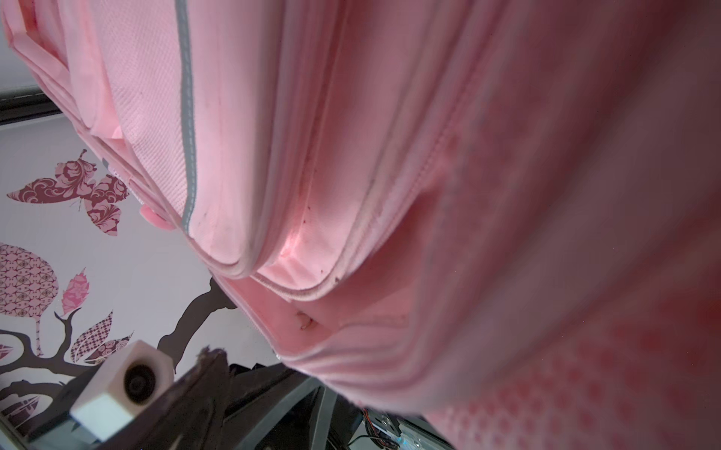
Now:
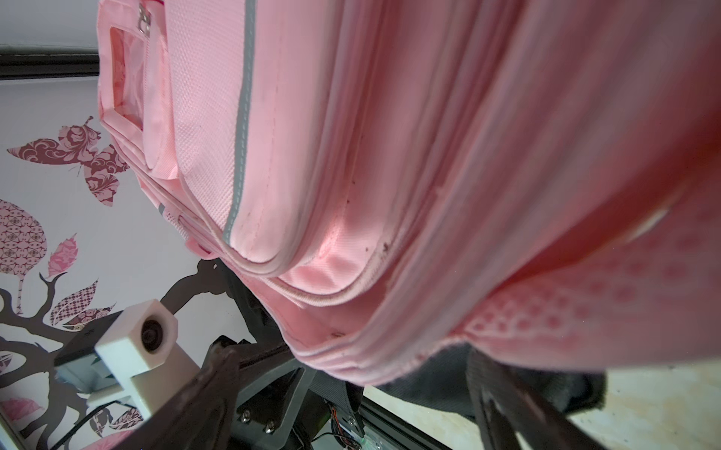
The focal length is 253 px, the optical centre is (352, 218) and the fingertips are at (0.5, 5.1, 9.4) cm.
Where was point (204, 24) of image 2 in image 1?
out of view
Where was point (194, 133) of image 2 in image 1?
[135, 99]
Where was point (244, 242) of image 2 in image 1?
[203, 238]
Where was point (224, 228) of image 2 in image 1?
[182, 215]
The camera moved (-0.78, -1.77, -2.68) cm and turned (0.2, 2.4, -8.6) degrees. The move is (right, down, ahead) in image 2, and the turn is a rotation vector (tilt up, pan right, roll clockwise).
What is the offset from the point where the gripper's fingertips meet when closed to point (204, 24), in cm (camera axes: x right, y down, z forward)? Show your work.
Same point in image 1: out of view, so can't triangulate
Estimated depth ≈ 11.5 cm
Right of the camera ≈ -6.8 cm
Down from the camera ≈ -8.3 cm
Offset = (right, down, depth) − fingertips = (-6.8, -8.3, 11.5) − (0.5, 5.1, 9.4) = (-7.3, -13.4, 2.1) cm
Between the fingers? no
